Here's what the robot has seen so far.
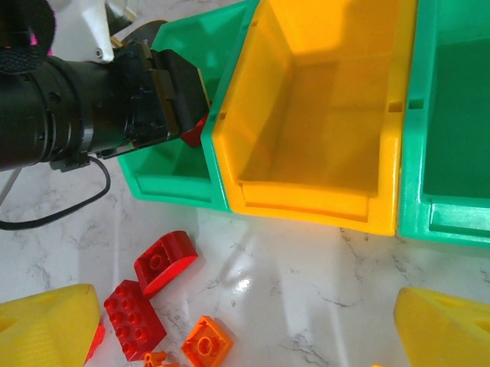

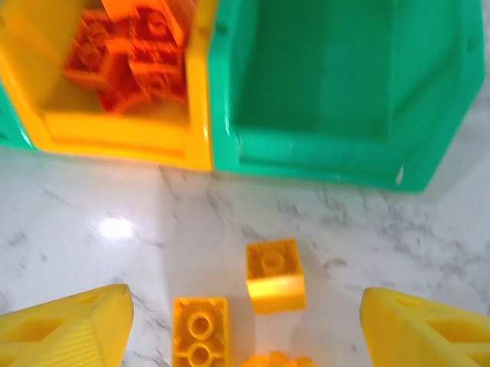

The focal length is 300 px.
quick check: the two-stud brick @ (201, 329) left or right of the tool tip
Left, judging by the image.

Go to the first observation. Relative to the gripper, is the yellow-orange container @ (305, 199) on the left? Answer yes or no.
no

